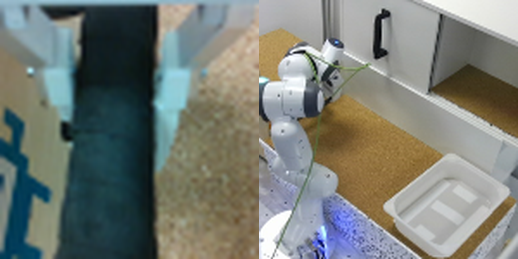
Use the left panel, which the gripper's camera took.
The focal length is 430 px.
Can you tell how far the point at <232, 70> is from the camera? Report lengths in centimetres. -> 28.5 centimetres.
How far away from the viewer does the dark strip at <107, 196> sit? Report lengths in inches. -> 4.9 inches.
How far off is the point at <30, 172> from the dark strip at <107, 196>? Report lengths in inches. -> 3.7 inches.
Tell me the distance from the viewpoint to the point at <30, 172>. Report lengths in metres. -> 0.210 metres.
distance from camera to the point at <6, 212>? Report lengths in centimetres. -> 19.0 centimetres.
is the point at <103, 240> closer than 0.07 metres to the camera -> No.
